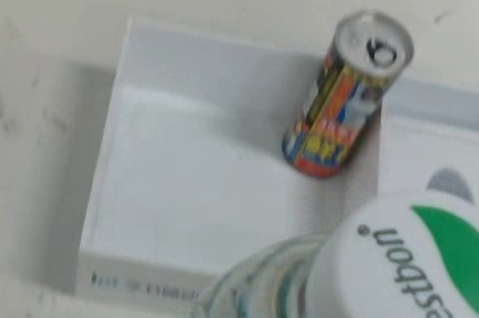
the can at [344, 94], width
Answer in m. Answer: The can at [344, 94] measures 0.048 m across.
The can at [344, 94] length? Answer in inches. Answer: The object referred to as the can at [344, 94] is roughly 5.3 in long.
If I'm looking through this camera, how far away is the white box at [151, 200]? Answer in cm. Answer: In camera coordinates, the white box at [151, 200] has a depth of 60.7 cm.
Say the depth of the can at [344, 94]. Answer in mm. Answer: The can at [344, 94] appears at a camera distance of 549 mm.
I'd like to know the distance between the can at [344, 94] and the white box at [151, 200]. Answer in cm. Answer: As the crow flies, the can at [344, 94] to the white box at [151, 200] is 16.0 cm.
